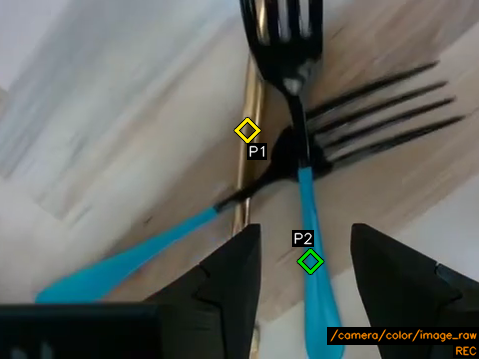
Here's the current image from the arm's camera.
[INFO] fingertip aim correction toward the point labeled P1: 20 mm to the left, 35 mm up.
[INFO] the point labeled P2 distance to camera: 127 mm.
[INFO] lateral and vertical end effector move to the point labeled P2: 3 mm to the right, 17 mm down.
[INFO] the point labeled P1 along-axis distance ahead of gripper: 12 mm.
